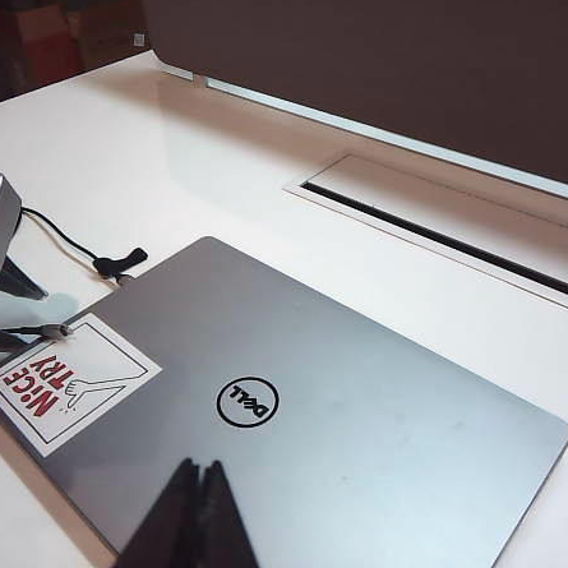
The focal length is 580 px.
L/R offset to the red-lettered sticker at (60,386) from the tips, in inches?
left by 5.1 in
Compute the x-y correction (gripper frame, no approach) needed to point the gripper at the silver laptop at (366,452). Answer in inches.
right by 2.7 in and down by 7.5 in
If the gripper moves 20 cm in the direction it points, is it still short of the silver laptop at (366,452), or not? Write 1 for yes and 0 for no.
0
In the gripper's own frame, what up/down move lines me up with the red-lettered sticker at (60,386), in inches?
down by 7.7 in
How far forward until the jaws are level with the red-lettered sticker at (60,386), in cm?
22.5 cm
